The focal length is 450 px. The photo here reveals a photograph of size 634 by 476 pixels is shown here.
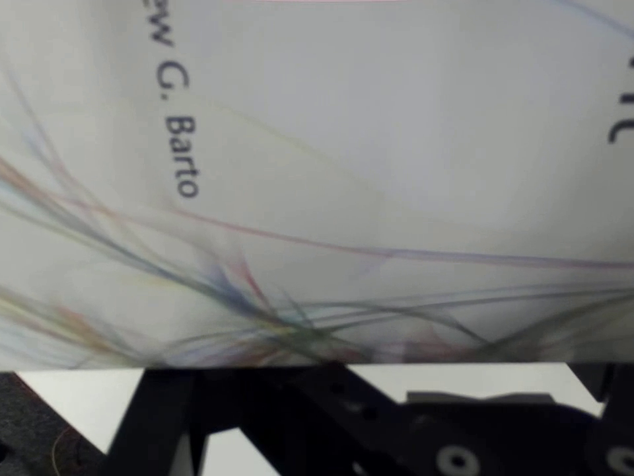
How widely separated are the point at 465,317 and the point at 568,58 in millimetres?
53

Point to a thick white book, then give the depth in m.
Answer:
(378, 165), 0.080 m

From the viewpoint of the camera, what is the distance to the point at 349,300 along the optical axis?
94mm

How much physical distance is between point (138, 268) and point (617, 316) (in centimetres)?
10.0

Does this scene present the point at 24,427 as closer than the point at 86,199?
No

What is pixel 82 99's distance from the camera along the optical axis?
7.5cm

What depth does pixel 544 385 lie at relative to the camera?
8.10 inches

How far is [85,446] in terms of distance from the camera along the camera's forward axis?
126.0 cm

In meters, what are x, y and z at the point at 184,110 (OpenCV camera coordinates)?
(-0.022, -0.021, 0.076)

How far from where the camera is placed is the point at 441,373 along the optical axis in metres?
0.203

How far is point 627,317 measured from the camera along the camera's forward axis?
0.311 feet

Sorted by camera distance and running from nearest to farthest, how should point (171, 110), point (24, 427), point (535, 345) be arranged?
point (171, 110), point (535, 345), point (24, 427)

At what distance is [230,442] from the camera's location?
22.7 centimetres

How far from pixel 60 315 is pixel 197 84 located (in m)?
0.057

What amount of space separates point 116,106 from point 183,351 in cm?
5.3

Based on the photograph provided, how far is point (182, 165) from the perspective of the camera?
80 millimetres

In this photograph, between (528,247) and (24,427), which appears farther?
(24,427)

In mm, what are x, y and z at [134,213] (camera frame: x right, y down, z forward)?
(-34, -4, 85)
